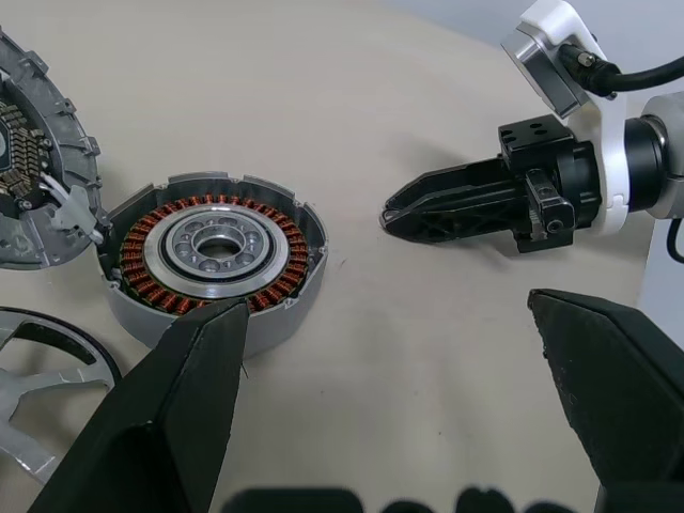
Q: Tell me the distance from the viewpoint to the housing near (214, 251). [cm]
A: 17.2
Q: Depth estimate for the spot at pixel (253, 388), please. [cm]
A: 15.4
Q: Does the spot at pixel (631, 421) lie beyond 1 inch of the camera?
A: Yes.
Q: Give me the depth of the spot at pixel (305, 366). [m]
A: 0.165
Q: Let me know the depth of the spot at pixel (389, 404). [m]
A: 0.162
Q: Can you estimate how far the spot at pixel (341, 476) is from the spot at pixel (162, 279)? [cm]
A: 9.0
